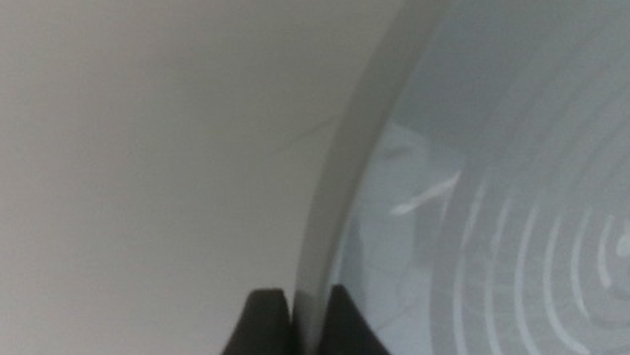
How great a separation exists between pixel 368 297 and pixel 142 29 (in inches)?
3.58

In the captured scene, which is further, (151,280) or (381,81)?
(151,280)

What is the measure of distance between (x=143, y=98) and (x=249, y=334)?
0.330 feet

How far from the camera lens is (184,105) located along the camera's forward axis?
189 mm

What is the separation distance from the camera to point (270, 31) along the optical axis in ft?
0.62

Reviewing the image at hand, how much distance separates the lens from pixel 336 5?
0.635 feet

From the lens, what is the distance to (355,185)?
134 millimetres

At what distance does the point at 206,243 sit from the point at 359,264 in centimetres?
7.5

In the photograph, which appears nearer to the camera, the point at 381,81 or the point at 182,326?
the point at 381,81

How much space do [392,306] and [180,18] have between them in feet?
0.30

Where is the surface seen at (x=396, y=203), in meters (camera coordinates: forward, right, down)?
(0.136, 0.015, 0.005)

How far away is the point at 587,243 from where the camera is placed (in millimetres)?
152

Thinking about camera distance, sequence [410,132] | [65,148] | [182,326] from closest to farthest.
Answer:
1. [410,132]
2. [65,148]
3. [182,326]

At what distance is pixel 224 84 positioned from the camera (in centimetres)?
19.0

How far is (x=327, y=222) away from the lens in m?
0.14

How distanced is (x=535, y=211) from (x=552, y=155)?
0.038ft

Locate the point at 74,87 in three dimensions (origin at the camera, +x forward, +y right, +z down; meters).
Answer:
(0.180, -0.060, -0.023)

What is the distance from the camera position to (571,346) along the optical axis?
0.16 metres

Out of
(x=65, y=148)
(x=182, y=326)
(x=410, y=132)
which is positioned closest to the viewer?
(x=410, y=132)

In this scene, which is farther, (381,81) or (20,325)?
(20,325)

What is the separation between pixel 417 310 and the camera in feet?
0.47

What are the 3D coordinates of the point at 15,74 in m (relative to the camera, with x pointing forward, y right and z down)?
(0.175, -0.073, -0.025)
